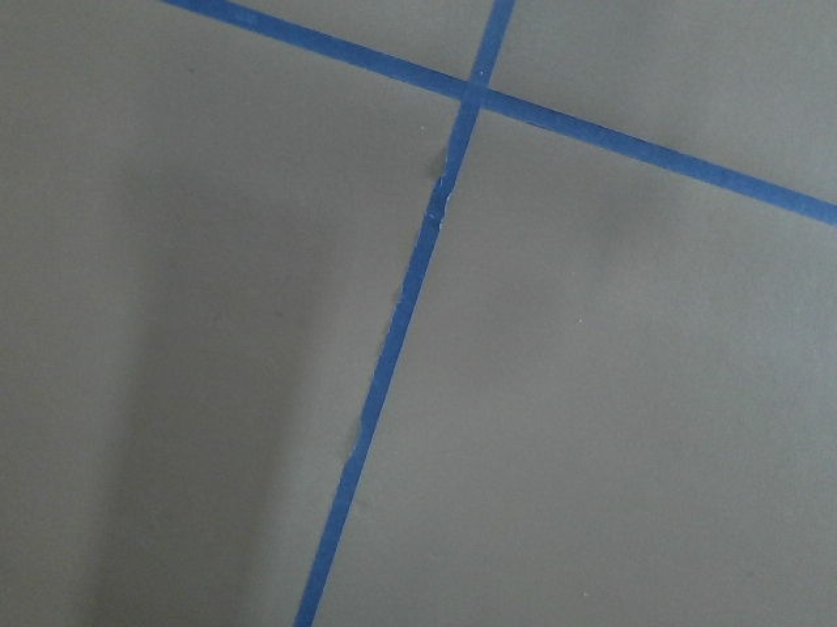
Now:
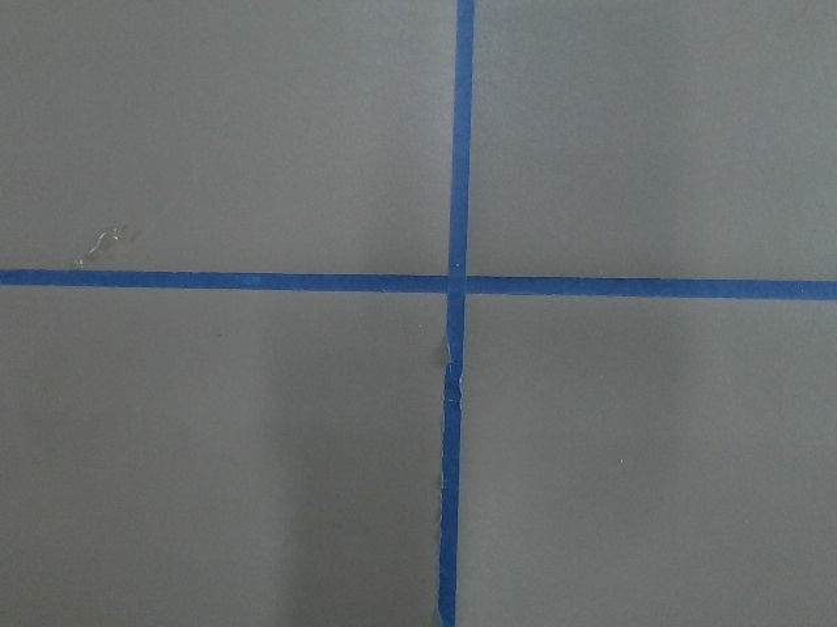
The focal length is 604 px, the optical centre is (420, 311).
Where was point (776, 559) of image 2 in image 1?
[684, 443]
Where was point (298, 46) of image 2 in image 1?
out of view
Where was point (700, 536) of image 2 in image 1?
[626, 406]
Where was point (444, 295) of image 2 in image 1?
[457, 102]
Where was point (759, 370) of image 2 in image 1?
[733, 270]
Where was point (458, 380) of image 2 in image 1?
[445, 198]
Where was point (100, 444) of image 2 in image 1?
[21, 156]
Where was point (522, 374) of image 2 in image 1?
[512, 210]
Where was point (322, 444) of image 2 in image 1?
[282, 225]
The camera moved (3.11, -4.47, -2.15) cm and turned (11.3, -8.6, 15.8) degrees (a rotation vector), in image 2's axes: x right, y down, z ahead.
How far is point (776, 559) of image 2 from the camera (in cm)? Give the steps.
Match in image 1: (684, 443)
Lens distortion: small
Corrected for the turn = (684, 443) rotated by (-11.3, 8.6, -15.8) degrees = (867, 487)
Disparity in x = 867 − 776 = 91 px
Pixels from centre = 867 − 420 = 447 px
Depth = (focal length × move right − pixels from centre × move ahead) ÷ disparity = (604 × 3.11 − 447 × (-2.15)) ÷ 91 = (1878.44 − (-961.05)) ÷ 91 = 2839.49 ÷ 91 = 31.2 cm
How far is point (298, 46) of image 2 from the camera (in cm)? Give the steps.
Match in image 1: out of view, so can't triangulate
Depth by eye ≈ 36.7 cm
